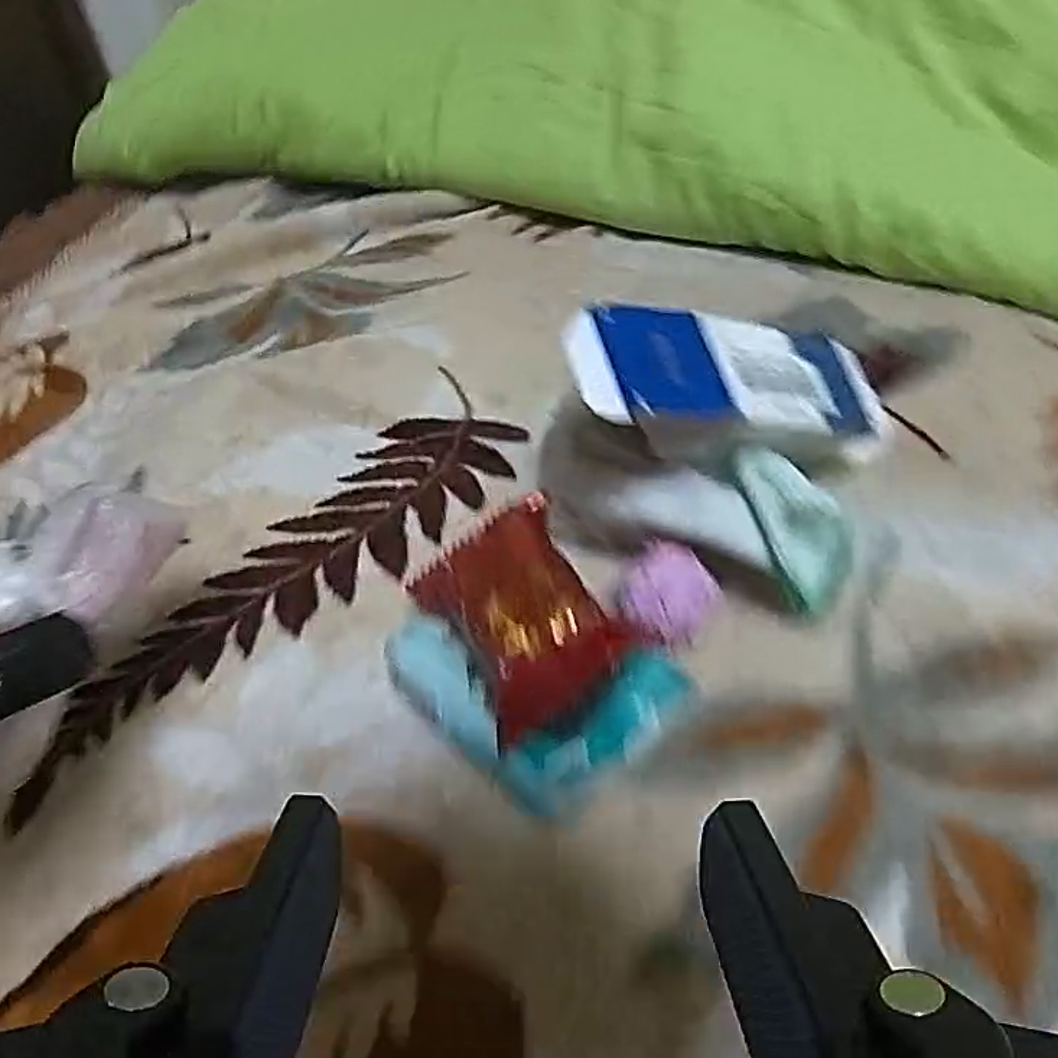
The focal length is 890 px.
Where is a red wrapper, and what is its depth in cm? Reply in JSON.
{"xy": [514, 598], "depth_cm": 22.9}
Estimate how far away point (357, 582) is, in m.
0.301
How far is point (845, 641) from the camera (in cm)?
25.2
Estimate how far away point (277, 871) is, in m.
0.100
